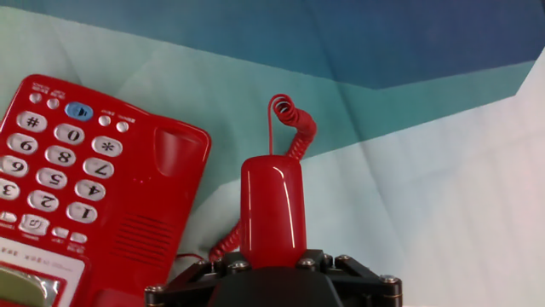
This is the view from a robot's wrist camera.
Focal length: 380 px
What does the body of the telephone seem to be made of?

Shiny plastic

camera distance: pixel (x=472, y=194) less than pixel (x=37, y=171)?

No.

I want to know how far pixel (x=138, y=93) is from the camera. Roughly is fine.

13 in or so.

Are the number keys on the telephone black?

No, the number keys are white or silvery.

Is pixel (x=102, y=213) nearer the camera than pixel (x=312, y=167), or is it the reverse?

Pixel (x=102, y=213) sits closer.

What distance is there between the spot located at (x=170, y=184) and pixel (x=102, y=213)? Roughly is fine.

roughly 2 in

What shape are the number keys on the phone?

Oval

